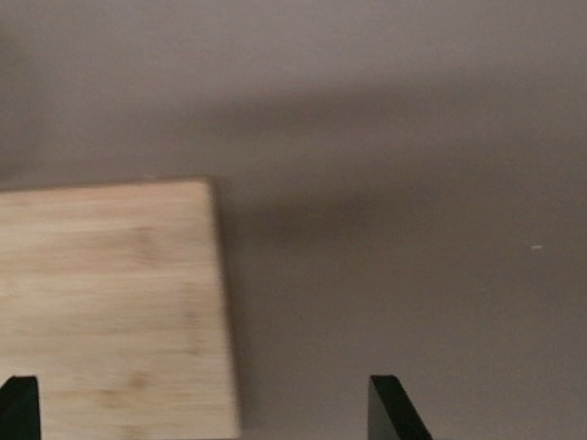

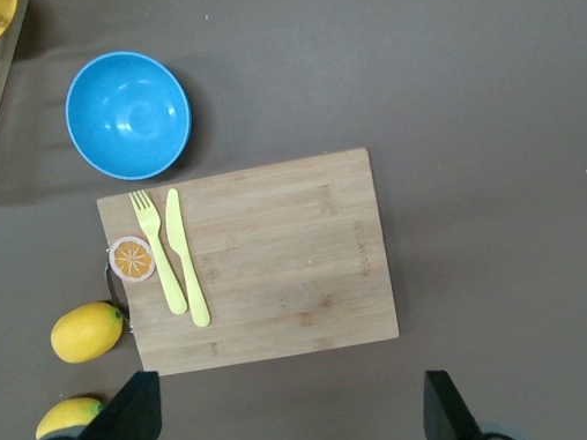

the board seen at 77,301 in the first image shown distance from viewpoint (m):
0.458
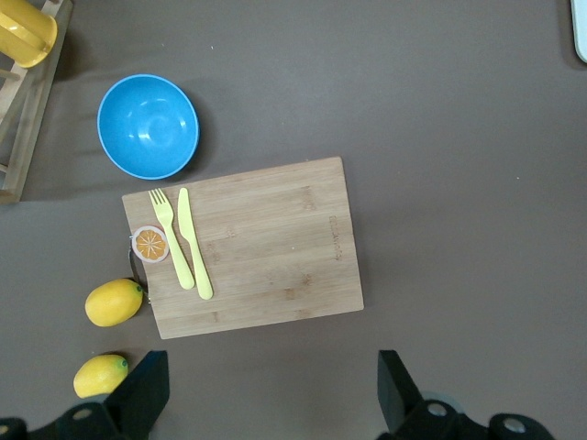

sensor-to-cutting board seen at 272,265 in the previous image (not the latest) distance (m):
0.545
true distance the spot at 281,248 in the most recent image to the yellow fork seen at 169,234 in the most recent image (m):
0.168
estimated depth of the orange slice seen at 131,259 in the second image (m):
0.556
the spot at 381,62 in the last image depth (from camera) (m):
0.491
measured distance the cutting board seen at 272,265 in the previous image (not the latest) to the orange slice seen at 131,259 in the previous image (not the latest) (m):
0.172
